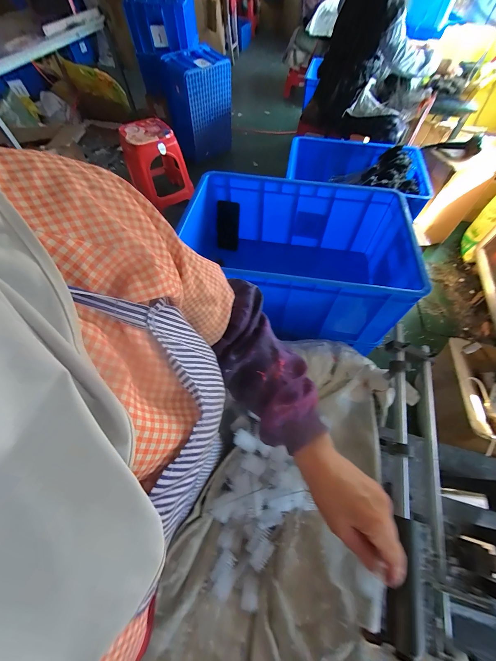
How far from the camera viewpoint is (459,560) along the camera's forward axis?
35.7cm

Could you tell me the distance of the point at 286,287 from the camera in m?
0.58

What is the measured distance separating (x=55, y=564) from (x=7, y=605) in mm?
18

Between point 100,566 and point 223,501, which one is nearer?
point 100,566

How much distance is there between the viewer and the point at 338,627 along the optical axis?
0.35m

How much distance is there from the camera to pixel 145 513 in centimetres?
15.5

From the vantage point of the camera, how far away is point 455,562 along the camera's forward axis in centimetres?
36.0

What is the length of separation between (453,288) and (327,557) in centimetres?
163.9

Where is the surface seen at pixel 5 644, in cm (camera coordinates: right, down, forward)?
(-10.4, 13.5, 11.8)

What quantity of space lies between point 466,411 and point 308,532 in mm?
779

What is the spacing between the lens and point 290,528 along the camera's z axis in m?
0.42

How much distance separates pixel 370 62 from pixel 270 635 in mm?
2234

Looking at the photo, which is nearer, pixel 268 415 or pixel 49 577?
pixel 49 577

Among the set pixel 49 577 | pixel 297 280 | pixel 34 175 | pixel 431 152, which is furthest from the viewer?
pixel 431 152

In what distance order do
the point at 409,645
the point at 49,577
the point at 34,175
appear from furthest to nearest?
the point at 409,645 > the point at 34,175 > the point at 49,577

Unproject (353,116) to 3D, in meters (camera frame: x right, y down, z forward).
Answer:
(0.598, -1.221, 1.355)

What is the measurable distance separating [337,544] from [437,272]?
1.69 metres

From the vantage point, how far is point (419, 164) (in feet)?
3.66

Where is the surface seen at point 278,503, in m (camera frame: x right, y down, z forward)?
(0.051, 0.279, 0.415)

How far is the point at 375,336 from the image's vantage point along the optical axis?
694mm

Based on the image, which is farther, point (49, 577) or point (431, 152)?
point (431, 152)

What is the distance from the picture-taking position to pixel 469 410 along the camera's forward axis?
833mm

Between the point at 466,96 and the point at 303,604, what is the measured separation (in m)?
1.99
